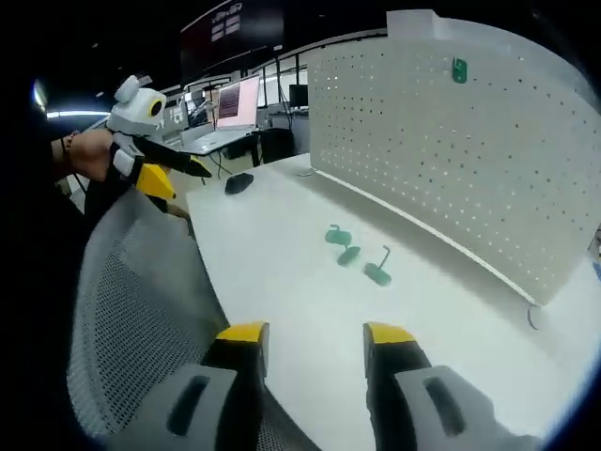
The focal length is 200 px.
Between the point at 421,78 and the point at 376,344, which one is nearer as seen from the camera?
the point at 376,344

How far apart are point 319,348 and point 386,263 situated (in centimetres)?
16.8

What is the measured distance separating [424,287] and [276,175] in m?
0.500

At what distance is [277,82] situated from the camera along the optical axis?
461.5cm

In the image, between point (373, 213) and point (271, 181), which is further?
point (271, 181)

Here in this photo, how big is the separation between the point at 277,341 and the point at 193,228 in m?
0.318

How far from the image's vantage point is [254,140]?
81.1 centimetres

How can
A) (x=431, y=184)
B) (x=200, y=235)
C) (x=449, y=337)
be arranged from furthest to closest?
(x=200, y=235) > (x=431, y=184) > (x=449, y=337)

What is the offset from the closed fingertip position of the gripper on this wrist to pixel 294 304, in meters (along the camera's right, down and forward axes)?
(-0.036, 0.042, 0.119)

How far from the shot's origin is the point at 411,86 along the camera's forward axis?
0.248 meters

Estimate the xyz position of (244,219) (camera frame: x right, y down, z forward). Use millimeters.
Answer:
(-146, -24, 403)

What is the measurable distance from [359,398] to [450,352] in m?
0.127

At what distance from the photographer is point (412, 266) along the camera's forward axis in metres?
0.289

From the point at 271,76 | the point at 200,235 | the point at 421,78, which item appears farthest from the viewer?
the point at 271,76

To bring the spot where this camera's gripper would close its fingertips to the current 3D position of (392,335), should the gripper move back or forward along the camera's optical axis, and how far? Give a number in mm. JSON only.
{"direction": "back", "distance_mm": 48}

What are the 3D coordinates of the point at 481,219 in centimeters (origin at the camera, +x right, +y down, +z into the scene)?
(28.7, -1.9, 25.1)

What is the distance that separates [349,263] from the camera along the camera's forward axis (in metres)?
0.300

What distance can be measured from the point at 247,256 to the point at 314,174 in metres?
0.356

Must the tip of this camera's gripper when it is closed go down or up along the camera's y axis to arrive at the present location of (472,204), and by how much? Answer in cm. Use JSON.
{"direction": "up", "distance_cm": 10.0}

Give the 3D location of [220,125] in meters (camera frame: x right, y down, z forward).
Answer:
(-0.457, -0.516, 0.799)

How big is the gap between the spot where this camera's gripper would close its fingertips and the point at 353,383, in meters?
0.116

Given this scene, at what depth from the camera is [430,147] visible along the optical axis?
0.925ft

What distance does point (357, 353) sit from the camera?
190mm

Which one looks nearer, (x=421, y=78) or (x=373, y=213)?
(x=421, y=78)

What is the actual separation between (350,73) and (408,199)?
0.302 metres

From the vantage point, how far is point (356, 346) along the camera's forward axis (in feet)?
0.647

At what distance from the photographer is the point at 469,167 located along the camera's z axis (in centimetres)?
23.8
